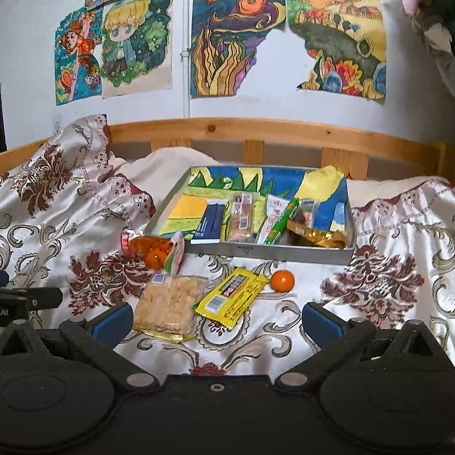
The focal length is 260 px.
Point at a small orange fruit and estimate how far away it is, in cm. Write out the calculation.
Location: (282, 281)
Edges: (269, 280), (295, 282)
Size in the image = sqrt((295 - 269)^2 + (282 - 280)^2) = 26 px
Actual size ≈ 3.4 cm
Depth = focal length * actual size / size in the image = 260 * 3.4 / 26 = 34.0 cm
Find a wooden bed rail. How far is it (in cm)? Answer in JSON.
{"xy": [249, 131], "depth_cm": 57.4}
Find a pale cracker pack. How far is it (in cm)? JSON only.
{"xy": [167, 304], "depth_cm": 31.3}
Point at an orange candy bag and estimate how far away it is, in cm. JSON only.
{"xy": [153, 250], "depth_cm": 38.9}
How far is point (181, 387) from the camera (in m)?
0.054
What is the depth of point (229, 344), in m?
0.264
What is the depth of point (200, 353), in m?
0.254
